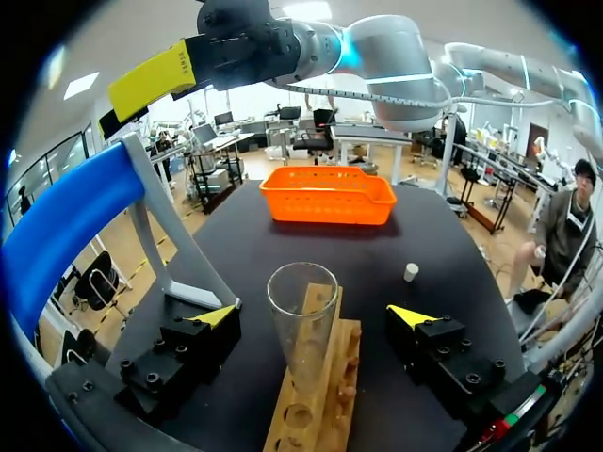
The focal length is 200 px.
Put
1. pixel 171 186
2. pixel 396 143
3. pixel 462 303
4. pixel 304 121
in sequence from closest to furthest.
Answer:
pixel 462 303 < pixel 396 143 < pixel 171 186 < pixel 304 121

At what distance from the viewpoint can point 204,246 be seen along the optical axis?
40.4 centimetres

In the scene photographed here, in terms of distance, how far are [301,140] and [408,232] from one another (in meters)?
2.363

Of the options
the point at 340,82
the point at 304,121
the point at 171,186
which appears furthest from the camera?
the point at 340,82

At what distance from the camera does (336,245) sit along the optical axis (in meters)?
0.389

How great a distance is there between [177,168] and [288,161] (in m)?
2.857

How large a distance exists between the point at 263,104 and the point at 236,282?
555.2cm

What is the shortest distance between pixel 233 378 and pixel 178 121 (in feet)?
9.347

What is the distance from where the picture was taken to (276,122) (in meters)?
3.375

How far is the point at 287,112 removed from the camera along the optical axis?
2.115 m

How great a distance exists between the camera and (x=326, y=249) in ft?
1.257

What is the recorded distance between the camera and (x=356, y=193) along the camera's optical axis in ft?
1.239

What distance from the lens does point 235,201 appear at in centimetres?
56.7

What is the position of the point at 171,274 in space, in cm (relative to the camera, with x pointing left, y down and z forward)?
(29.0, 8.0, 33.5)

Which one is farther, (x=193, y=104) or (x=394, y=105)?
(x=193, y=104)

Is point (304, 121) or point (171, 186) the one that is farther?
point (304, 121)

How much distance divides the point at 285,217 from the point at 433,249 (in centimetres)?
33.7

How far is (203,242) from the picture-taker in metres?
0.415

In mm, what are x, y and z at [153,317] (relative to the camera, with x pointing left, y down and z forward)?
(281, 146, 250)

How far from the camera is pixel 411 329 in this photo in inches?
2.89

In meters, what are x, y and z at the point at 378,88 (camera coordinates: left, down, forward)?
(-0.084, -0.186, 0.190)

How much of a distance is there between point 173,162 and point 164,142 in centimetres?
182.0

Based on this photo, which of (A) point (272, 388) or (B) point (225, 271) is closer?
(A) point (272, 388)
